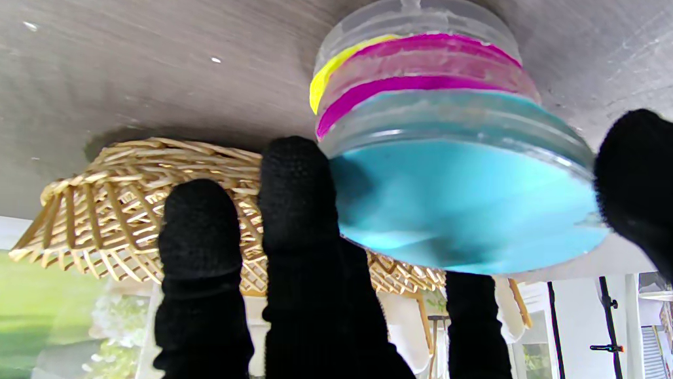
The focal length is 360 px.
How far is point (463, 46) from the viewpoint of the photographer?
0.366 ft

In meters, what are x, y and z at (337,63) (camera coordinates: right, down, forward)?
(0.001, -0.045, 0.129)

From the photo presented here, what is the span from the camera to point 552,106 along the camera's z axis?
177mm

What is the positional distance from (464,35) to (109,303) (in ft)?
1.748

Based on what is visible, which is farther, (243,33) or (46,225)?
(46,225)

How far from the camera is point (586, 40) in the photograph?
13.6cm

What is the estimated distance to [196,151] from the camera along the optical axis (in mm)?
227

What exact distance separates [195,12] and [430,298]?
77.0 centimetres

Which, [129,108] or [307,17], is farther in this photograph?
[129,108]

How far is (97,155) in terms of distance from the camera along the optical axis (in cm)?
25.8

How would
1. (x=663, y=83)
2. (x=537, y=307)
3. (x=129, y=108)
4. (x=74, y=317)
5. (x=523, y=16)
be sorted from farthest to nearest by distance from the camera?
(x=537, y=307)
(x=74, y=317)
(x=129, y=108)
(x=663, y=83)
(x=523, y=16)

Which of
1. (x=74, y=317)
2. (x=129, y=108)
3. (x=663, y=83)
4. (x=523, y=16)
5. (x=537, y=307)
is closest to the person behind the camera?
(x=523, y=16)

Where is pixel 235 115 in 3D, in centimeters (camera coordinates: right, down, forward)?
(-5.4, -4.0, 20.1)

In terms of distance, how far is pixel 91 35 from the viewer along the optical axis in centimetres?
15.0

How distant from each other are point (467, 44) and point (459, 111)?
48mm

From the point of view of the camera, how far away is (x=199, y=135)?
22.3 cm

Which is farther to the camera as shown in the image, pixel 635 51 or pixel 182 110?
pixel 182 110

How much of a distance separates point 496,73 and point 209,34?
0.357ft

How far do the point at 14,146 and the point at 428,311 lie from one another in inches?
28.75

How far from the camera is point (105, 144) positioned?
0.242m

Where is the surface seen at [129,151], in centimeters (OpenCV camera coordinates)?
(-12.3, -2.2, 22.3)

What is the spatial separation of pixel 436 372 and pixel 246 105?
0.735 metres

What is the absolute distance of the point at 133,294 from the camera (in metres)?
0.495
